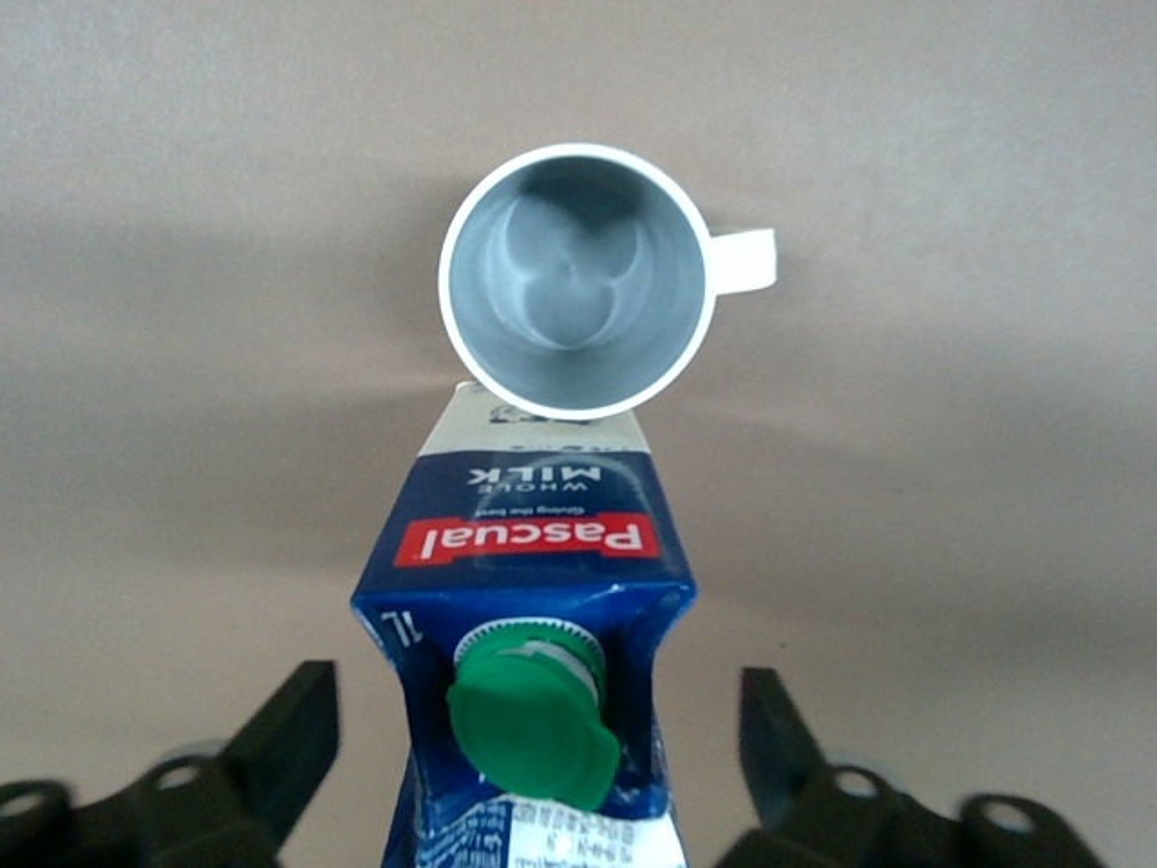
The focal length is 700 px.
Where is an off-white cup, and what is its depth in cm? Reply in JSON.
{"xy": [575, 275], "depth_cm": 29.7}
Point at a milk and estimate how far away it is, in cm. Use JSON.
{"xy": [523, 599], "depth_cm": 13.6}
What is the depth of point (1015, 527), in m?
0.347
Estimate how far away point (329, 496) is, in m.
0.330
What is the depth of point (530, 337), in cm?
30.1
